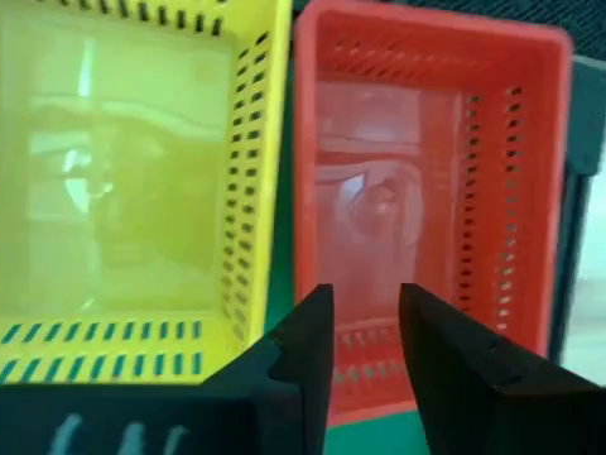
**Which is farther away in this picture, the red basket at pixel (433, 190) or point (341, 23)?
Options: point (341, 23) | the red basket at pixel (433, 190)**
the red basket at pixel (433, 190)

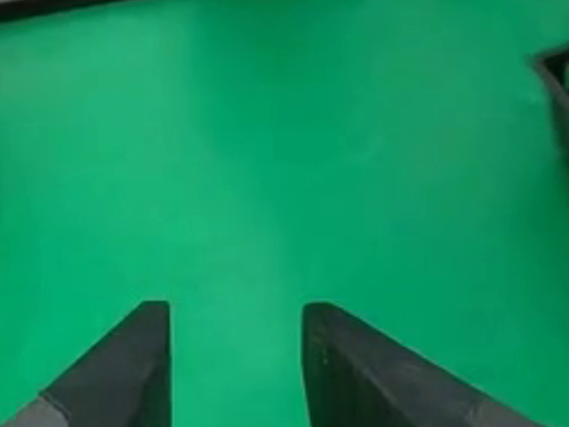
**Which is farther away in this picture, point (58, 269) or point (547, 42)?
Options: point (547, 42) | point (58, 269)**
point (547, 42)

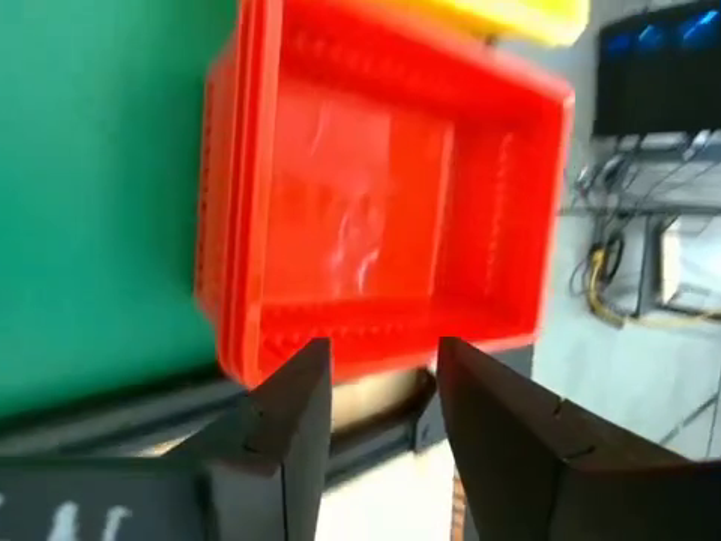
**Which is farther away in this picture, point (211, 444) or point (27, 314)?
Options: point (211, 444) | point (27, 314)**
point (27, 314)

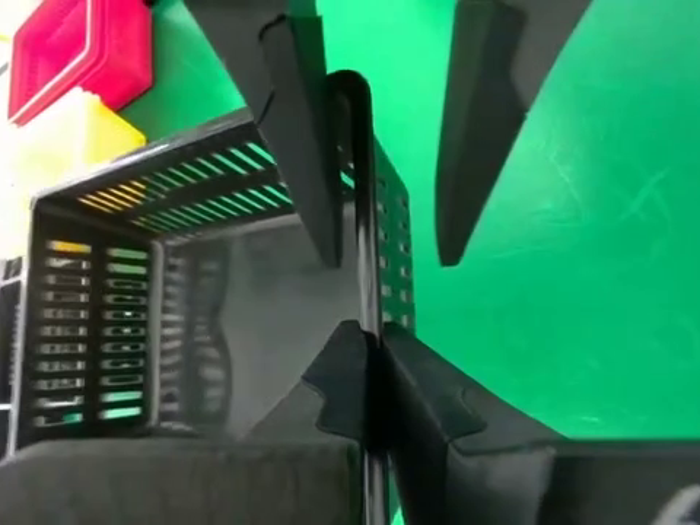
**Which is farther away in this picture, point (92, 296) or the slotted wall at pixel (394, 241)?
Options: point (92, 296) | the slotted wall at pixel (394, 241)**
point (92, 296)

